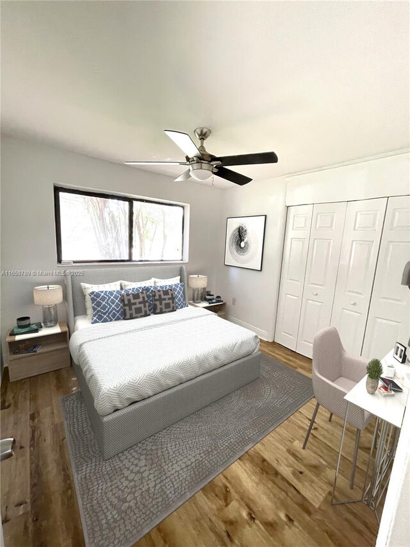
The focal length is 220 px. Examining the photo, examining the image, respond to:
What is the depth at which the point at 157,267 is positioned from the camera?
3482mm

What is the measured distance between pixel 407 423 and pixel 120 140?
2.80 meters

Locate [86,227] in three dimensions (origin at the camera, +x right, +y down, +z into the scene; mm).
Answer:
(-1647, -639, 3045)

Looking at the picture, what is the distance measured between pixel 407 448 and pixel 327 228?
283 cm

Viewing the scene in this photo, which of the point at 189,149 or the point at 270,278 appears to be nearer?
the point at 189,149

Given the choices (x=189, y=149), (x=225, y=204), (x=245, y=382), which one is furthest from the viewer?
(x=225, y=204)

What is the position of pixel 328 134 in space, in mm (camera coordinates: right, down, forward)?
(1114, -1250, 1984)

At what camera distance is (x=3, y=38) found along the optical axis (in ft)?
3.71

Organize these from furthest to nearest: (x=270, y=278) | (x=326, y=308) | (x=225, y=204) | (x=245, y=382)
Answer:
(x=225, y=204) > (x=270, y=278) > (x=326, y=308) > (x=245, y=382)

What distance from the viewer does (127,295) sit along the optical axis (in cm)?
282

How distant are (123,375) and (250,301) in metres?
2.64

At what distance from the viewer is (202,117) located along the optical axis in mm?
1790

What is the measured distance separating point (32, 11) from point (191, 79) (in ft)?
2.61

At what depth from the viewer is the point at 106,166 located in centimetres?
294

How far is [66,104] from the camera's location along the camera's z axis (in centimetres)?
170

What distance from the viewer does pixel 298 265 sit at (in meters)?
3.18

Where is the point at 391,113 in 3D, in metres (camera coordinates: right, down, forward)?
(1.37, -1.17, 1.62)

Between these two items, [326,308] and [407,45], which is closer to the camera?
[407,45]

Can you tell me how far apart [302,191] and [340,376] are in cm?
233

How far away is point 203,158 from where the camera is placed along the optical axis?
5.73 feet

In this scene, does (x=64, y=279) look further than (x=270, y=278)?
No

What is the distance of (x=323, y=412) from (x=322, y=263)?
67.8 inches

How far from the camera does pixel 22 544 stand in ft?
3.72
